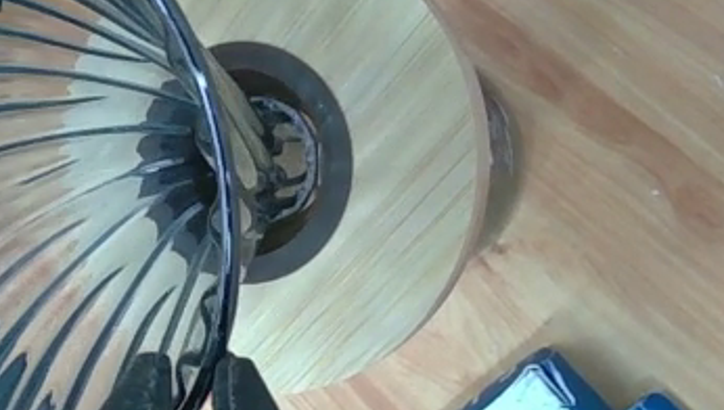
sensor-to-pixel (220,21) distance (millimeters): 227
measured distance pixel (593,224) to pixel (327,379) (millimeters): 150
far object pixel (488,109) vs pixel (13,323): pixel (488,109)
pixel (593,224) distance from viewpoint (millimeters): 340
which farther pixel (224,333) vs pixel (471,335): pixel (471,335)
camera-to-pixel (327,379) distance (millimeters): 224
